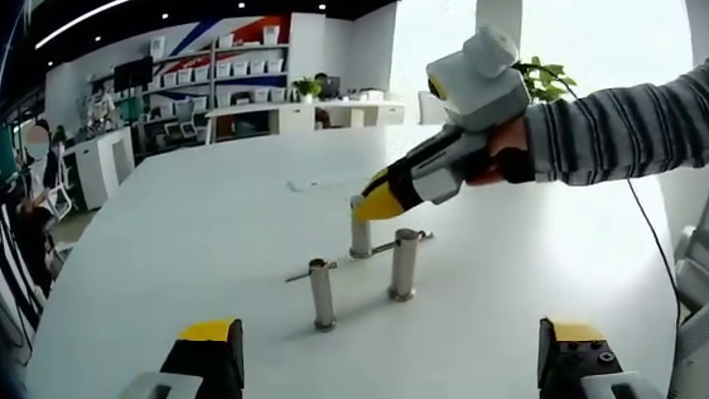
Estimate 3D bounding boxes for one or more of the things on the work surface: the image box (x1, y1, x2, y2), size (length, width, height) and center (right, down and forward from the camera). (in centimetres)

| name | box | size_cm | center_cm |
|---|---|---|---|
| metal cylinder | [309, 259, 336, 332] | [1.6, 0.9, 6.3] | [-2.5, 7.3, 18.6] |

